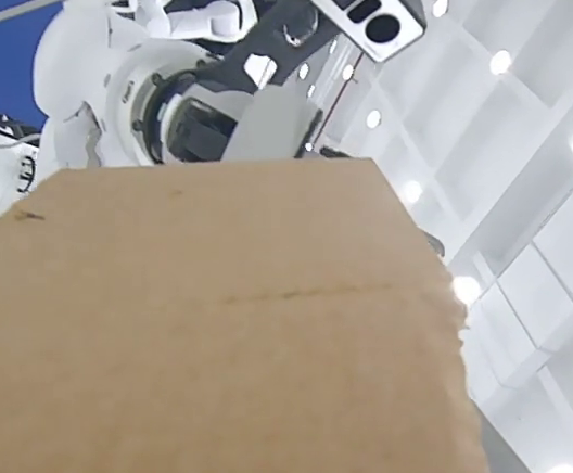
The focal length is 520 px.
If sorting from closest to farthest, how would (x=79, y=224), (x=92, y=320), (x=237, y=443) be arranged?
(x=237, y=443), (x=92, y=320), (x=79, y=224)

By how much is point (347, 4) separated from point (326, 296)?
0.741 ft

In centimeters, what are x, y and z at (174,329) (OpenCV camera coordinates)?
(-1.5, 1.3, 7.4)

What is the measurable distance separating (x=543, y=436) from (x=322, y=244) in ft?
22.101

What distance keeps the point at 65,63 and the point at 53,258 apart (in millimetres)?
284

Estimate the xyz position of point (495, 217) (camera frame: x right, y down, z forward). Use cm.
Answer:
(295.0, -33.9, 729.7)

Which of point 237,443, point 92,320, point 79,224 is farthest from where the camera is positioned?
point 79,224

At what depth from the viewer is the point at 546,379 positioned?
232.12 inches

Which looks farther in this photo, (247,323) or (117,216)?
(117,216)

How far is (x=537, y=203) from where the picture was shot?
7031 millimetres

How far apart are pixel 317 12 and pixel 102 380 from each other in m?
0.255

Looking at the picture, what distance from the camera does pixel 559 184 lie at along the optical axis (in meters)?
6.836

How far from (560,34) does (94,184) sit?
8.440 meters

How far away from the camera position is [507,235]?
7.299 m

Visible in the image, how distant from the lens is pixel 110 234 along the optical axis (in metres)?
0.101

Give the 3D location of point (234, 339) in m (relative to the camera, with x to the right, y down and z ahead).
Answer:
(-0.007, 0.014, 0.071)

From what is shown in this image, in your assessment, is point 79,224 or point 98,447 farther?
point 79,224

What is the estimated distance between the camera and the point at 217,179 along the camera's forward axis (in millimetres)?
126

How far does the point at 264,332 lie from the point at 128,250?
3.4 centimetres

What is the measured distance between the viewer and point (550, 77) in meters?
7.135

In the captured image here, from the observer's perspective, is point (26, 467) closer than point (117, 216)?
Yes

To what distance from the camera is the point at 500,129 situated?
7.695 meters

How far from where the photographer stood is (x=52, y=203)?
11.6cm
